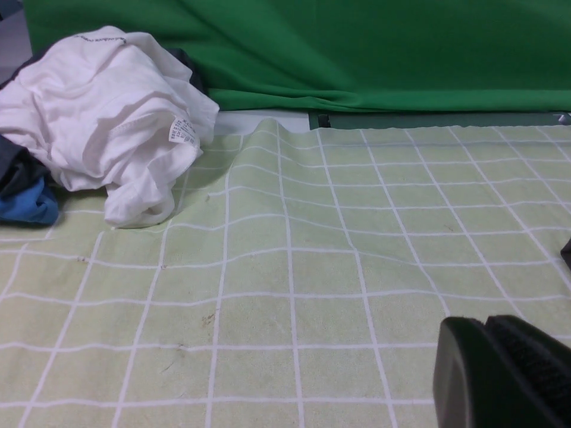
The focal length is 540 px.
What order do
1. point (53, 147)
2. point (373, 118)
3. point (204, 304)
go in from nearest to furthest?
point (204, 304) < point (53, 147) < point (373, 118)

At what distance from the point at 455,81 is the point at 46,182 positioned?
1.456 ft

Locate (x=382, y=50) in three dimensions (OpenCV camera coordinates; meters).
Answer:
(0.105, -0.176, 0.586)

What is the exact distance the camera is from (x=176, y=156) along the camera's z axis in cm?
42.5

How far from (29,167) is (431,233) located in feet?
1.045

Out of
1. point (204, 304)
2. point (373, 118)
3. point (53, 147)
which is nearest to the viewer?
point (204, 304)

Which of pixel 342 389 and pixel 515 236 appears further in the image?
pixel 515 236

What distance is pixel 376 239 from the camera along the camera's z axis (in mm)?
423

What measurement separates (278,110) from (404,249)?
0.277 m

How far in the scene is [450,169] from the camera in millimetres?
524

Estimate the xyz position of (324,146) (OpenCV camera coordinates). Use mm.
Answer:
(40, -70, 555)

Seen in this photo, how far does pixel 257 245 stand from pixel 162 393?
13.4cm

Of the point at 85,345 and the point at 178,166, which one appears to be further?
the point at 178,166

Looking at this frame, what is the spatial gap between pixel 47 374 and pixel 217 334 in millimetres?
97

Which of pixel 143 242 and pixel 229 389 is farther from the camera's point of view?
pixel 143 242

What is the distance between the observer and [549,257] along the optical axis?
16.23 inches

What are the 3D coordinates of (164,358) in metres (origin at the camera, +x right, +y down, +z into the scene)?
(-0.071, 0.084, 0.311)

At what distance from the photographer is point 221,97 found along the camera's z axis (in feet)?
1.996

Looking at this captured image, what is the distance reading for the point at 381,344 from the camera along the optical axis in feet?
1.074

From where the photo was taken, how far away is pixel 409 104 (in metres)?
0.613

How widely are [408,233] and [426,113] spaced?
245 mm

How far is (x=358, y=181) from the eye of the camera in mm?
499

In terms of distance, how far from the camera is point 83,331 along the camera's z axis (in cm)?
32.7
